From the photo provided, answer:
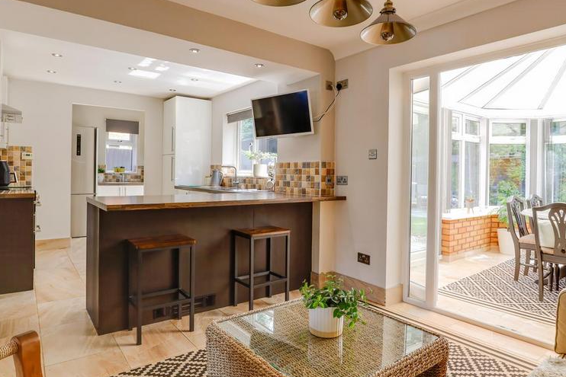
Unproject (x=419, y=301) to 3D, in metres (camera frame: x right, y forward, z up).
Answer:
(1.26, 3.43, -1.03)

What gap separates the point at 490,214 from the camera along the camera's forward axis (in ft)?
16.2

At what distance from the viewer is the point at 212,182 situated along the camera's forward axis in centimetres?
604

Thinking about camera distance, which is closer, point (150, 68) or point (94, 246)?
point (94, 246)

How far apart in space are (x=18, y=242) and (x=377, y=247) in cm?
347

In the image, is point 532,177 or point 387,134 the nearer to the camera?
point 387,134

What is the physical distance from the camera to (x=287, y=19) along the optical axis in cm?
310

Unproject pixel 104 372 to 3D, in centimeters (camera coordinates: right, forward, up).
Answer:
(-105, 232, -109)

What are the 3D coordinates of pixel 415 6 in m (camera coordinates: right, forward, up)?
(1.04, 2.80, 1.43)

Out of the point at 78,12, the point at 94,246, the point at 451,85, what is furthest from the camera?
the point at 451,85

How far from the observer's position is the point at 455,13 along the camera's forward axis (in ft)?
9.05

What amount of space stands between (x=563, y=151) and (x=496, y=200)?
102 centimetres

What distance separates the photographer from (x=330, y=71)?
386cm

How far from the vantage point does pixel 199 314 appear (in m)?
3.26

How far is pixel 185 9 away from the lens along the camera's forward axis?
290 centimetres

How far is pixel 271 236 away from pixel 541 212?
254cm

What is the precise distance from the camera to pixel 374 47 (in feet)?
11.3

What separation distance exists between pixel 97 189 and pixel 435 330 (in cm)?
582

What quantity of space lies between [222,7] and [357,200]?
6.98 ft

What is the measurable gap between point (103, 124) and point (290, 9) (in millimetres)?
4903

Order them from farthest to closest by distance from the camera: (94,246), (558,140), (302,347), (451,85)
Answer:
(558,140) → (451,85) → (94,246) → (302,347)

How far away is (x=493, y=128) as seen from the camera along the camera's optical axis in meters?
5.14

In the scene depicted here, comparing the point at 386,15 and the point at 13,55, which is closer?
the point at 386,15
